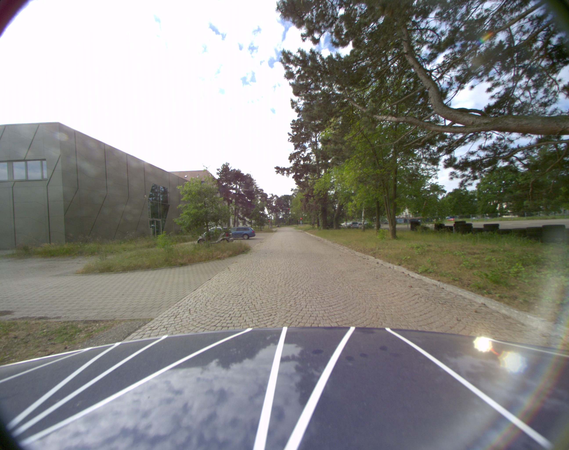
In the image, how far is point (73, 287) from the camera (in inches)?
235

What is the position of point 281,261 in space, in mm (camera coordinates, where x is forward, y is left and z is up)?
(8999, 175, -1523)

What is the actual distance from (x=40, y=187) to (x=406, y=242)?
88.2ft

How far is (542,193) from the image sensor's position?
7587 millimetres

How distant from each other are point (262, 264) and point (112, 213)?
20564mm

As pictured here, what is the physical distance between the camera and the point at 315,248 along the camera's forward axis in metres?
13.1

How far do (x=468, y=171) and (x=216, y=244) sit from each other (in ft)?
50.2

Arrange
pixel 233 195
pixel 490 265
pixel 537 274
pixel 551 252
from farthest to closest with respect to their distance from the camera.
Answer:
pixel 233 195 > pixel 551 252 > pixel 490 265 > pixel 537 274

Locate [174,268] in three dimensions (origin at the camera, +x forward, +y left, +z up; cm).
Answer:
(811, 451, -167)

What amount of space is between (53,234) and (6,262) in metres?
6.54

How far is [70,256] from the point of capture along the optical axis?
1170 centimetres

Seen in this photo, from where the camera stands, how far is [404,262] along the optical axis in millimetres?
7029

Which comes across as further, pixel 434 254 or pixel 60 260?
pixel 60 260

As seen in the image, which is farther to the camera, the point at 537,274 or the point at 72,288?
the point at 72,288

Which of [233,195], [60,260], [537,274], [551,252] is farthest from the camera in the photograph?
[233,195]

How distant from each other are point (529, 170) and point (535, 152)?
1.11m

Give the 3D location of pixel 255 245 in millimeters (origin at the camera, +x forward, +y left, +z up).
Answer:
(17624, 2668, -1576)

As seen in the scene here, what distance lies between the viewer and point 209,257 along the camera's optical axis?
31.1 feet

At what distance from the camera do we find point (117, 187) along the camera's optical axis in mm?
21089

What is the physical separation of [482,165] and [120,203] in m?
29.4

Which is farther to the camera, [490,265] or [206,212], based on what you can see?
[206,212]

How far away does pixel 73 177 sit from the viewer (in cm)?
1671

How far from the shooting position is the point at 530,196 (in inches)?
305
